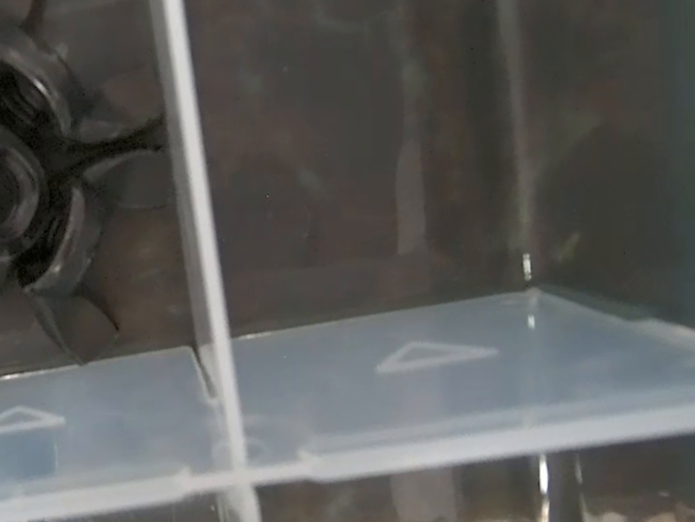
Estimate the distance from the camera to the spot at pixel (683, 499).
0.120m

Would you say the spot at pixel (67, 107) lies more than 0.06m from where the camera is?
yes

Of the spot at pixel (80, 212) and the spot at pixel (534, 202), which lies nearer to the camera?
the spot at pixel (80, 212)

